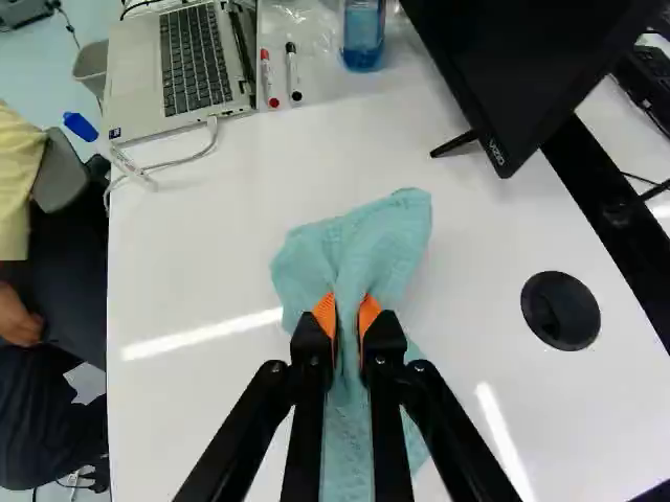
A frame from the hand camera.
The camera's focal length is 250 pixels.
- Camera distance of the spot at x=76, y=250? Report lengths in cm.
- About 48.8 cm
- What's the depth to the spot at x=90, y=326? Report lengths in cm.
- About 45.9 cm
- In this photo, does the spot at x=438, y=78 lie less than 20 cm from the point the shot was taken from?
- No
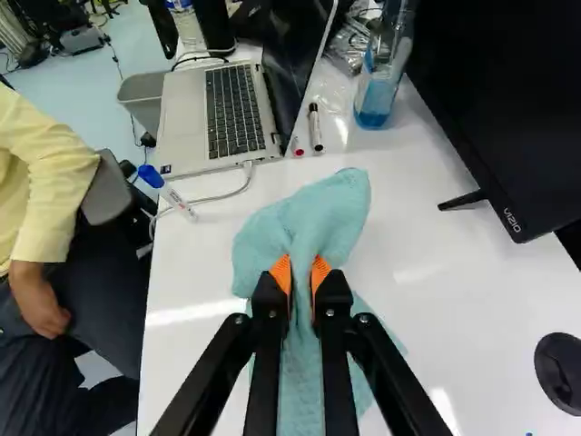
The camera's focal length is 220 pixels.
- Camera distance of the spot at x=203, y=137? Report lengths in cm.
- About 39.8 cm
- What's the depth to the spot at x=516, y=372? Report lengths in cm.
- About 23.8 cm
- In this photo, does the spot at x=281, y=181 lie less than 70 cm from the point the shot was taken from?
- Yes
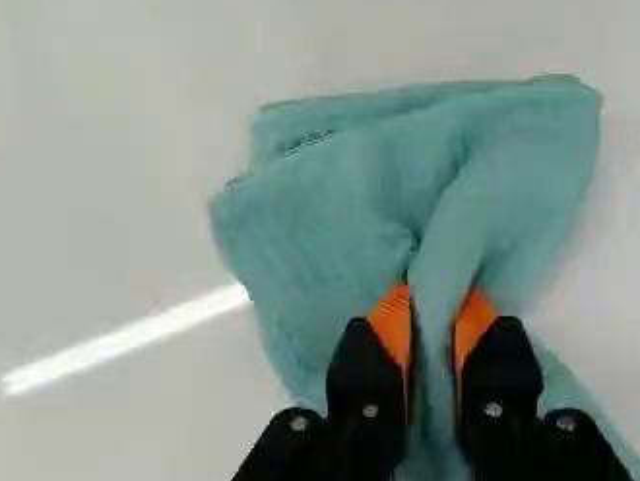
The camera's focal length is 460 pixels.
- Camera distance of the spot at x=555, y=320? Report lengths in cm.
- About 18.8 cm
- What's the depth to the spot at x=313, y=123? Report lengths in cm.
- About 21.5 cm
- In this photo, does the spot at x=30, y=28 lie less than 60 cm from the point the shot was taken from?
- Yes
